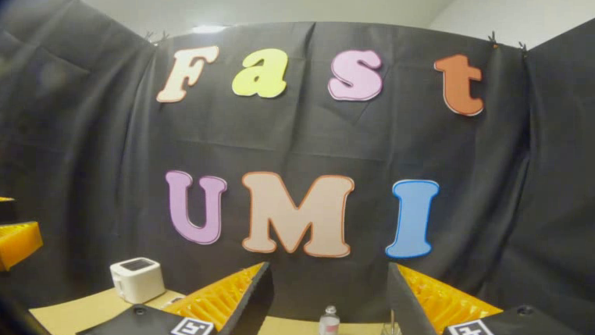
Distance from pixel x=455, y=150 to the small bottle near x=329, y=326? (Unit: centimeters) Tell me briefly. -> Close to 79.2 centimeters.
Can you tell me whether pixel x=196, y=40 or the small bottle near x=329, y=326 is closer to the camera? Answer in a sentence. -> That would be the small bottle near x=329, y=326.
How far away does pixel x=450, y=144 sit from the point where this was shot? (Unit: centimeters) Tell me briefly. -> Somewhere near 75.2 centimeters.
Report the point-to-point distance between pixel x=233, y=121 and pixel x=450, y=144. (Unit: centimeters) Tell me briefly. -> Around 78.2 centimeters, point to point.
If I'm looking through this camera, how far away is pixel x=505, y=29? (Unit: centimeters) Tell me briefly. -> Estimated at 78.9 centimeters.
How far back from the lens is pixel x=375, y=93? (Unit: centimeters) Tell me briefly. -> 81.6 centimeters from the camera.
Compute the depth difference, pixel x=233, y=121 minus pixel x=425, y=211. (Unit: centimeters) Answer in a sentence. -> It's 11.6 centimeters farther away.
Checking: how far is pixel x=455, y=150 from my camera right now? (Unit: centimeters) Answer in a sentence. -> It's about 74.9 centimeters away.
